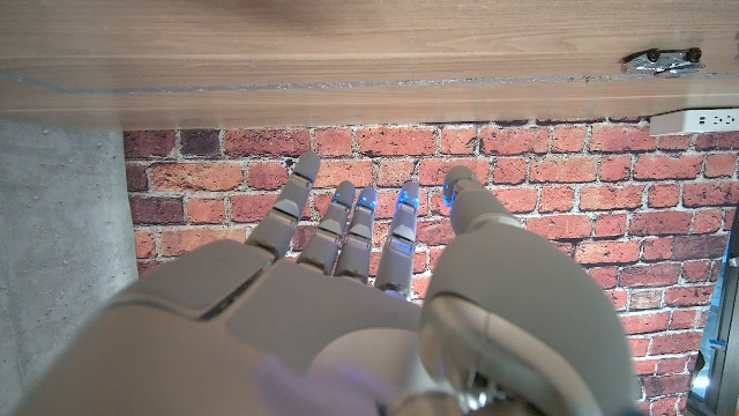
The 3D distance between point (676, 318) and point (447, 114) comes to 89.7 cm.
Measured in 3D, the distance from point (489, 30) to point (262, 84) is 25.9 cm.
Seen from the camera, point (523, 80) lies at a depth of 34.3 cm.
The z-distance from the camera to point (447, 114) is 52.5 cm.
